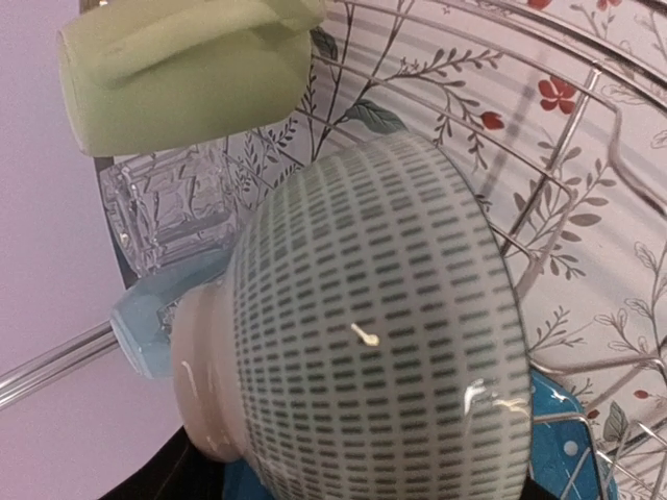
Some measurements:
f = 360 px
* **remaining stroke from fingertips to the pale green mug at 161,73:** 0.06 m
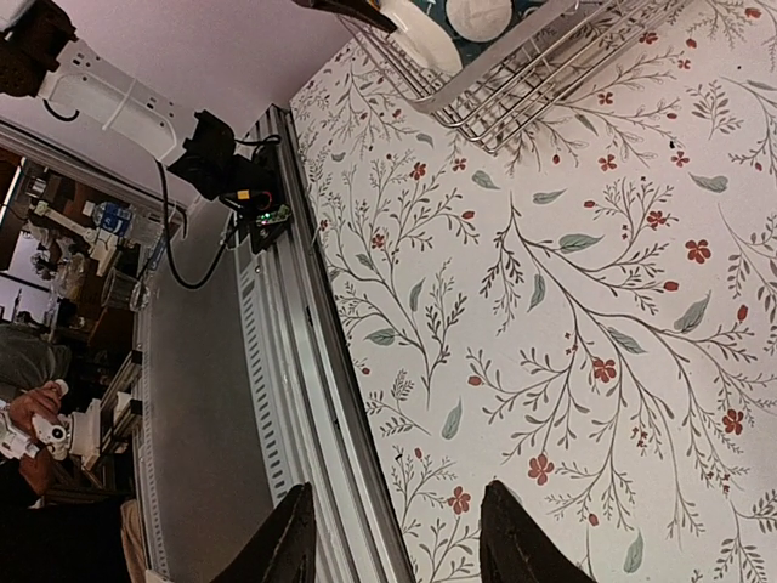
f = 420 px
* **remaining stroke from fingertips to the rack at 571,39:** 0.31 m
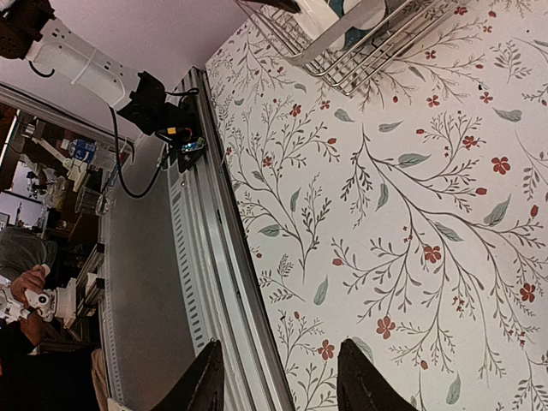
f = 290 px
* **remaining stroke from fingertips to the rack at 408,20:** 0.29 m
